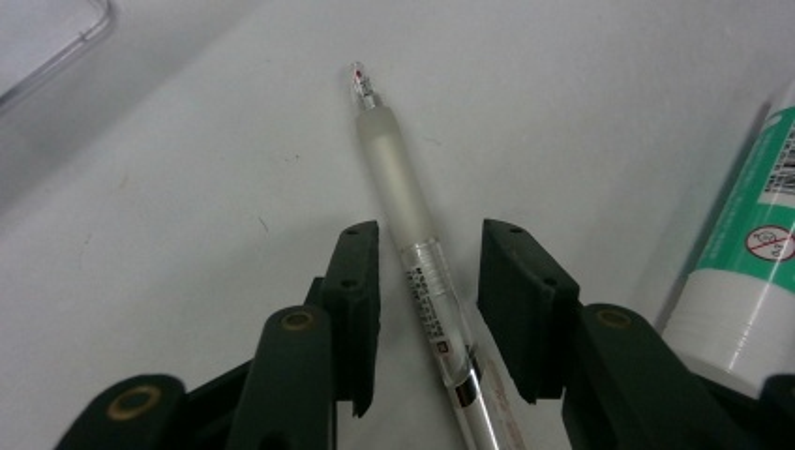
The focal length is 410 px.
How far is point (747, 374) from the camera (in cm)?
9.6
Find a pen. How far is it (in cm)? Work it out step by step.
Position in the image: (484, 417)
Edges: (403, 269), (441, 254)
Size in pixels = √((441 - 403)² + (269 - 254)²) = 41 px
Actual size ≈ 1.0 cm
Distance = focal length × actual size / size in pixels = 410 × 1.0 / 41 = 10.0 cm
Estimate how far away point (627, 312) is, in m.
0.07
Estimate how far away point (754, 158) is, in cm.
12.0
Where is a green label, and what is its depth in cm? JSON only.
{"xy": [749, 248], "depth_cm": 10.6}
